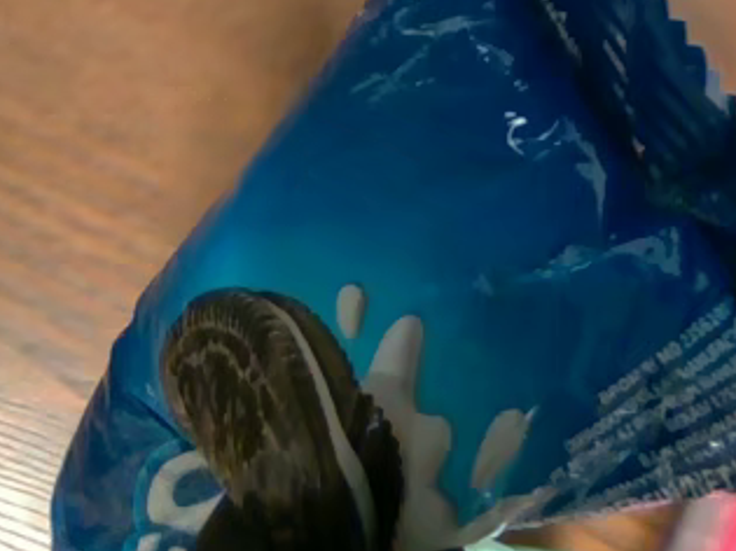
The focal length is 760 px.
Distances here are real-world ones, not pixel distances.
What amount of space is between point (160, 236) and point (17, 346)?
0.206 feet

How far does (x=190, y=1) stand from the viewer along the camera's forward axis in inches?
10.68

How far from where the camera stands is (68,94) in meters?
0.26

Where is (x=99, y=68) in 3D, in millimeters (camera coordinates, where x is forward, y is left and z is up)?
(265, 97, 75)

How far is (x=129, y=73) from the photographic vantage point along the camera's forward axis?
0.877ft

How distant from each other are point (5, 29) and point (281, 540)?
0.25m

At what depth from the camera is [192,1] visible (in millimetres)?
272

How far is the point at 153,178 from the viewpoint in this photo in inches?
10.62

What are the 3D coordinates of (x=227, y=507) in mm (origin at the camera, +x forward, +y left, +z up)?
(82, 15, -25)

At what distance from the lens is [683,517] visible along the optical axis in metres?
0.30

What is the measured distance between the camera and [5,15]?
25.7cm

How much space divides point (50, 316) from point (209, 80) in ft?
0.34

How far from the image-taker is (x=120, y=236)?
0.878ft

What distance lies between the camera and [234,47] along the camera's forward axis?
0.903ft

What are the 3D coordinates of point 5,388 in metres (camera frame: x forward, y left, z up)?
(0.260, 0.127, -0.040)
